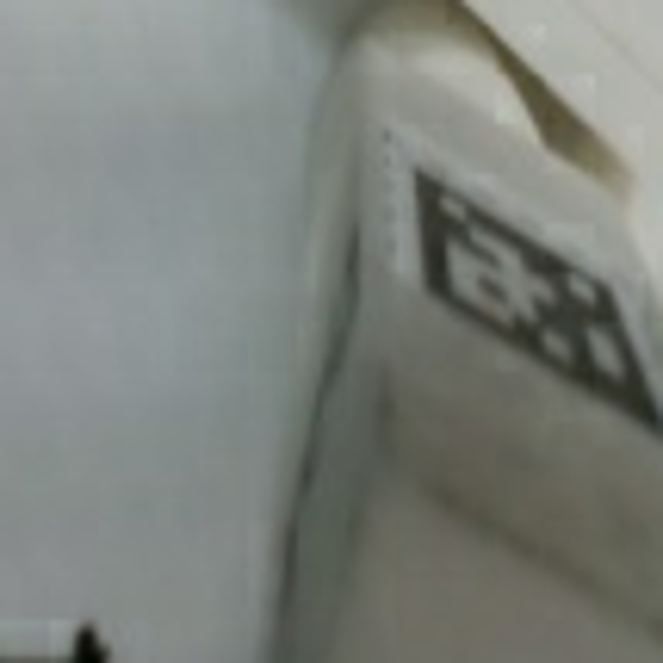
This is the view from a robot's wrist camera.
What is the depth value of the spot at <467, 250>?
8.2 cm, roughly.
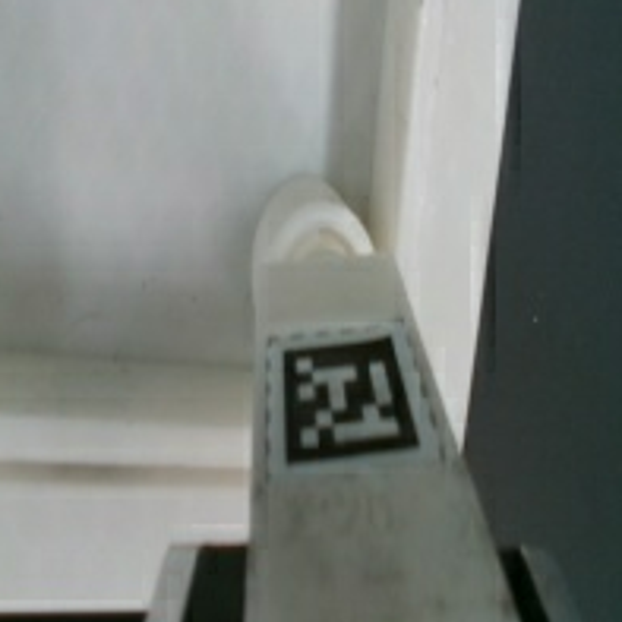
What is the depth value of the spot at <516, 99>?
16.4 cm, roughly.
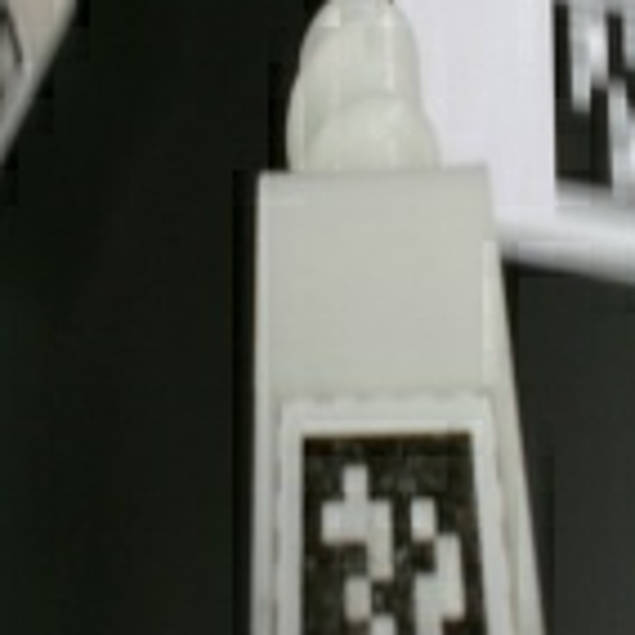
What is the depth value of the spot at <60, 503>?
18.2 cm, roughly.
